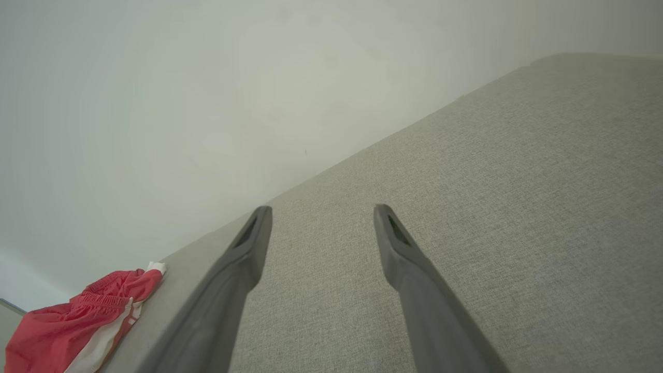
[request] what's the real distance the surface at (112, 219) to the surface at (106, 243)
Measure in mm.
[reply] 119 millimetres.
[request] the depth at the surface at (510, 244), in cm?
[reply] 18.5 centimetres.
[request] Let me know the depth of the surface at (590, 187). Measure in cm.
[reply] 18.3 centimetres.
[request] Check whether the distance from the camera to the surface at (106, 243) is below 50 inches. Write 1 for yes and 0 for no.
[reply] 1
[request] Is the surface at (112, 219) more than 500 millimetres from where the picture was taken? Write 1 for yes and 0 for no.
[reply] 1
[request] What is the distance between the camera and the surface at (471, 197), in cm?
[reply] 23.4 centimetres.
